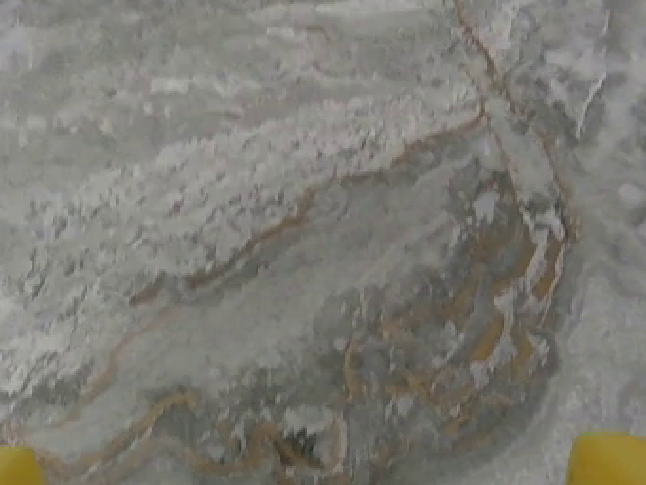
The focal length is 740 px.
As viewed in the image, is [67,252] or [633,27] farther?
[633,27]

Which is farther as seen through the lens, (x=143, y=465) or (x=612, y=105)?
(x=612, y=105)

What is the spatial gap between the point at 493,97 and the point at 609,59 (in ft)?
0.122

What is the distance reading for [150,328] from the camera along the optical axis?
17.9 centimetres

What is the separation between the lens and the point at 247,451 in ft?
0.568

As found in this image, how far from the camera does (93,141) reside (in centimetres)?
19.2

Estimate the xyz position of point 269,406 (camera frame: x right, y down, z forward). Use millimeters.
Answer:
(-13, 38, 176)

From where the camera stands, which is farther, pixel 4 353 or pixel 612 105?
pixel 612 105

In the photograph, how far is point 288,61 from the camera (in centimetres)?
20.3

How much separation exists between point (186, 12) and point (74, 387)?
0.347 feet

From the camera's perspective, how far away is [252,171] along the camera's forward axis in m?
0.193

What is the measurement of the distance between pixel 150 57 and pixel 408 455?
0.123 m

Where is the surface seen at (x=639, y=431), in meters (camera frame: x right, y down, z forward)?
(0.075, 0.044, 0.180)

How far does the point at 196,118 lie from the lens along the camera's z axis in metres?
0.196

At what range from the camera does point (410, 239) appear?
0.191 meters

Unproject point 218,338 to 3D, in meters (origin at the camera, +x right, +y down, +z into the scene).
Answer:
(-0.025, 0.023, 0.180)

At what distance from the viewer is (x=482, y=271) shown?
0.622 ft

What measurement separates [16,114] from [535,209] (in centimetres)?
13.9

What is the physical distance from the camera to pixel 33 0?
0.202 m

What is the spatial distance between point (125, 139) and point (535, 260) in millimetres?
111

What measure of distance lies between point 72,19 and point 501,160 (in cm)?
12.4
